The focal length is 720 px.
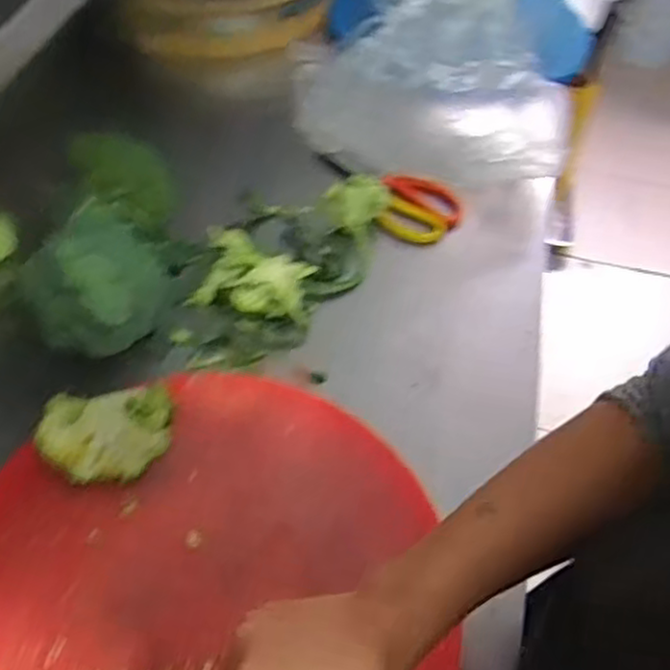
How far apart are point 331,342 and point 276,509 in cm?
19.2

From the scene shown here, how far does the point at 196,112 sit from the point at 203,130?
0.03 metres

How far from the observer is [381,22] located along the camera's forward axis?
905mm

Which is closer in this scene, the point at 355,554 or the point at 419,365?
the point at 355,554

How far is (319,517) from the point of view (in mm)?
621

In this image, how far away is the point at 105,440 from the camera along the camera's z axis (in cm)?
59.0

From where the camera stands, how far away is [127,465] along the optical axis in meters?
0.60

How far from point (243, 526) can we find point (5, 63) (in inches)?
27.90

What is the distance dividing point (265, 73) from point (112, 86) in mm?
228

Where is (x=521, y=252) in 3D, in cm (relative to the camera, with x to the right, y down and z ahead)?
(20.9, -9.2, 82.3)

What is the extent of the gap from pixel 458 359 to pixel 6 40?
27.81 inches

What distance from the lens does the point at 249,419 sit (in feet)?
2.15

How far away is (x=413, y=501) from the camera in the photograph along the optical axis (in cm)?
62.9

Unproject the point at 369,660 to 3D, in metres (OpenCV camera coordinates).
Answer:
(0.018, 0.168, 0.372)

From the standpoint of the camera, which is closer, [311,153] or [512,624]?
[512,624]

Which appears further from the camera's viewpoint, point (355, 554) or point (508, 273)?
point (508, 273)

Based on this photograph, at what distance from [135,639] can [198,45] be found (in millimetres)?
774

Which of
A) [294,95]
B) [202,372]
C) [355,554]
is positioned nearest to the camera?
[355,554]

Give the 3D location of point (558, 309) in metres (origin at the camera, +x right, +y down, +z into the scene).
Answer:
(0.537, -0.062, 1.768)

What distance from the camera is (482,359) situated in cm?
73.8

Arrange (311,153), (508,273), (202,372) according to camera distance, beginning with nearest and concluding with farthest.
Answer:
(202,372) < (508,273) < (311,153)

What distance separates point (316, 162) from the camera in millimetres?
906

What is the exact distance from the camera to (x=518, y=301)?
79.0cm
